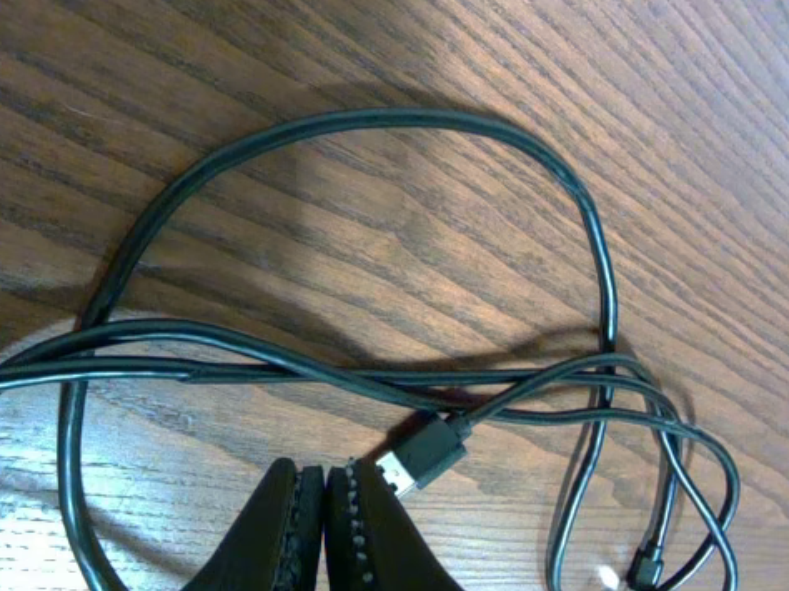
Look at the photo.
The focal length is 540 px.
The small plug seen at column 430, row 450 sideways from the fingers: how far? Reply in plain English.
For the fingers to line up with the small plug seen at column 430, row 450, the hand should shift 3.1 centimetres right.
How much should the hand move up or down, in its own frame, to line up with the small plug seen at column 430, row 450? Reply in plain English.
In gripper coordinates, the vertical correction needed to align with the small plug seen at column 430, row 450 is 3.7 centimetres down.
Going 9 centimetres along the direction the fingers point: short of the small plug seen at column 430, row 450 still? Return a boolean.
false
